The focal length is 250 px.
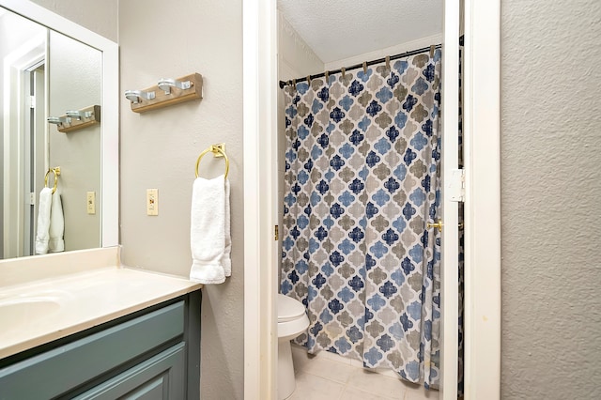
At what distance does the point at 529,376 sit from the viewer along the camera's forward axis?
56 centimetres

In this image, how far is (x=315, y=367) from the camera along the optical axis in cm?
175

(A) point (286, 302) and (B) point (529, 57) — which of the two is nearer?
(B) point (529, 57)

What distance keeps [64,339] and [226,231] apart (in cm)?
50

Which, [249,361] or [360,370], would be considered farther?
[360,370]

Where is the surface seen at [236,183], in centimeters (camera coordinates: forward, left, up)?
(95, 24, 6)

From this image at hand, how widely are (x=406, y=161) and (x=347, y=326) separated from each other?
3.99 ft

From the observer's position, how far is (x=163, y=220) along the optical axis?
3.67 feet

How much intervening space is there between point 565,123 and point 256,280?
912 millimetres

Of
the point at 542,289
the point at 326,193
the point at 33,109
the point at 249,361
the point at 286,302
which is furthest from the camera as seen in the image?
the point at 326,193

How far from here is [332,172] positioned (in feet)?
6.09

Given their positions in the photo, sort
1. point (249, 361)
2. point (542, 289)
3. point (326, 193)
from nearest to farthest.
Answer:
point (542, 289) → point (249, 361) → point (326, 193)

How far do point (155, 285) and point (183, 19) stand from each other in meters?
1.11

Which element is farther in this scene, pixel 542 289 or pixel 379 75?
pixel 379 75

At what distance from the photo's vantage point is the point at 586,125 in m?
0.52

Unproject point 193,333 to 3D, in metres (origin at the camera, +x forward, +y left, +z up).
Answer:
(1.00, 0.42, -0.53)

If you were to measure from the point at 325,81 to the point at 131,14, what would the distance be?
3.90 ft

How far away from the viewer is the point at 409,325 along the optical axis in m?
1.60

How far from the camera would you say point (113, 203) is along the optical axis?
124cm

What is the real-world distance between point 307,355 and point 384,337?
61 centimetres

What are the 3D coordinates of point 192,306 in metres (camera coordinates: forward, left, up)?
(0.99, 0.42, -0.42)

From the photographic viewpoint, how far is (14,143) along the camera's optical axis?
39.1 inches

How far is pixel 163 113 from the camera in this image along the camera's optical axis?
1.13 m
